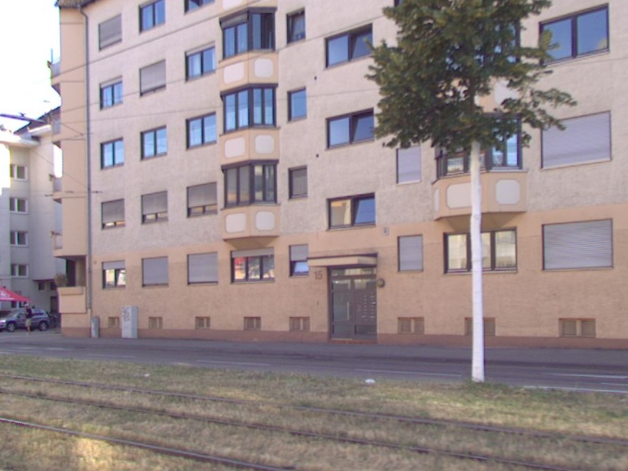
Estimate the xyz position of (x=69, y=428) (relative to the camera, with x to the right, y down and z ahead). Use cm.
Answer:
(-321, 246, 989)

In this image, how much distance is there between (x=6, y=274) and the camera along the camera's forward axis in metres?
61.9

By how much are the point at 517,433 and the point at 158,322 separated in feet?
85.9

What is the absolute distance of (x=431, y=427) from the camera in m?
9.22

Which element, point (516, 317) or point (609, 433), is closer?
point (609, 433)

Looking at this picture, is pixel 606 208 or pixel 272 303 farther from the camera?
pixel 272 303

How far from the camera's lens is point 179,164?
107 ft

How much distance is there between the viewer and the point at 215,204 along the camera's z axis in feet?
101

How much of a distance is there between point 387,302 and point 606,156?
8.01 meters

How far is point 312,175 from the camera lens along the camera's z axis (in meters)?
27.4

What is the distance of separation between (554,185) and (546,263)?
6.77ft

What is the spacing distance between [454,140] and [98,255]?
2679 centimetres

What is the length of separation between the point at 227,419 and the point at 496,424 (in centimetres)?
363

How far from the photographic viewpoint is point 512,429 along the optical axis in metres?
8.95

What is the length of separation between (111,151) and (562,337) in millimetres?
23262

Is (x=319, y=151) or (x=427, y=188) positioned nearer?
(x=427, y=188)

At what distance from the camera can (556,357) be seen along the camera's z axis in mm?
20820

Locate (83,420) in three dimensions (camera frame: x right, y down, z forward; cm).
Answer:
(-319, 249, 1045)

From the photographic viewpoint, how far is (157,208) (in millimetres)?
33562

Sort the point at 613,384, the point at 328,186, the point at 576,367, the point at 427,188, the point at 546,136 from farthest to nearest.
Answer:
the point at 328,186 → the point at 427,188 → the point at 576,367 → the point at 613,384 → the point at 546,136

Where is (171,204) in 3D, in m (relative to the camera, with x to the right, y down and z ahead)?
(-6.08, -1.28, 32.83)

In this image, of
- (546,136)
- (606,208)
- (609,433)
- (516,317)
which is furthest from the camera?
(516,317)

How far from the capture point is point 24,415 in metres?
11.0
